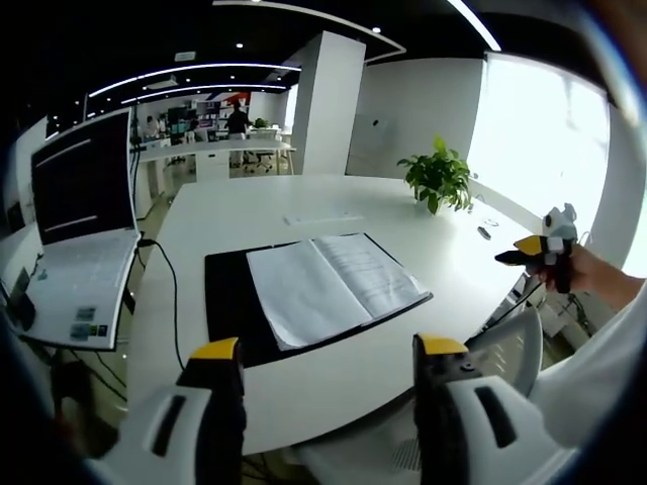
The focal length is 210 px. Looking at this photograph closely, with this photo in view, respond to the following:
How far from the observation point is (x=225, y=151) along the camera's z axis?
204.4 centimetres

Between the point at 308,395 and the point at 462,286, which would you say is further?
the point at 462,286

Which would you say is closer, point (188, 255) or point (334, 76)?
point (188, 255)

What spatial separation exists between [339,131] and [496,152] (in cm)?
221.5

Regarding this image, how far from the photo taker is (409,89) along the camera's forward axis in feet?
8.09

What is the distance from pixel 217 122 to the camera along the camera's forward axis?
12.889 feet

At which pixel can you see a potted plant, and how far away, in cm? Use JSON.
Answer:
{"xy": [441, 178], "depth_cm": 85.2}

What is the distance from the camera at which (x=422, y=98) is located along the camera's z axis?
235.6 cm

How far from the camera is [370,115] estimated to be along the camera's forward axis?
324.0cm

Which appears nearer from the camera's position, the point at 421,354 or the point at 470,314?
the point at 421,354

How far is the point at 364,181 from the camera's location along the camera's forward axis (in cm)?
133.4

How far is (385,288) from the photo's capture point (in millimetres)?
466

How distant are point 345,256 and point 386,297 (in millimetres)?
161

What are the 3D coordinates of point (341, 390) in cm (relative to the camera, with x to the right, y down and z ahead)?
(2.2, 22.4, 26.6)

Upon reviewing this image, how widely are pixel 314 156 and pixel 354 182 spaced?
6.310 feet

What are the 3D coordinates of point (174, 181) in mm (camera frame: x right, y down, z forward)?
(-2908, -1170, 3197)

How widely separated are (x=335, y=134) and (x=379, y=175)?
40.40 inches

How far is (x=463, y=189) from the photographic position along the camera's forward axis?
856 mm

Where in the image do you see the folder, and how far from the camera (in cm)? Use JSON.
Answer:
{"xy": [313, 287], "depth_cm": 44.6}
